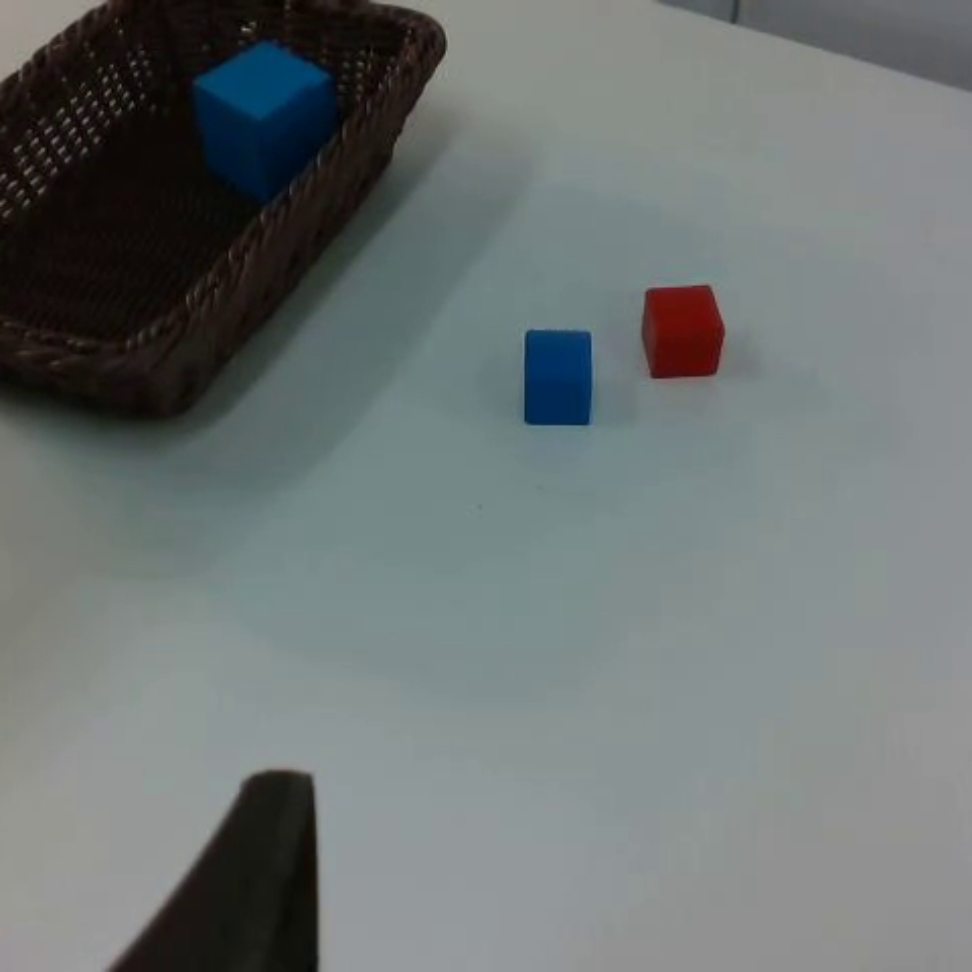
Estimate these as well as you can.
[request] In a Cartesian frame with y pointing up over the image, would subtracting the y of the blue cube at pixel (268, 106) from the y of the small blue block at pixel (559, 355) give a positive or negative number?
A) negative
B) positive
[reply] A) negative
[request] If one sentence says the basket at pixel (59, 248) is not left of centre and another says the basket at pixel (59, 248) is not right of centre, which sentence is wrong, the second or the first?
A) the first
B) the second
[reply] A) the first
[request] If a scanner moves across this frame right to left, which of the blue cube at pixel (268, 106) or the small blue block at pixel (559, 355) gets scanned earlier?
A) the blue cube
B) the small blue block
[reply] B) the small blue block
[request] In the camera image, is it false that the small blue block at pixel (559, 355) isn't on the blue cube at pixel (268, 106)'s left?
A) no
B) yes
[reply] A) no
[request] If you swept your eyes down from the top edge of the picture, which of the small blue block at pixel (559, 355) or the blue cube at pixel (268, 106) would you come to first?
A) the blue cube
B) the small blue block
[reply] A) the blue cube
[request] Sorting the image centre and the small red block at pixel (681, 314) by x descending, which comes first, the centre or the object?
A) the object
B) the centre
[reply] A) the object
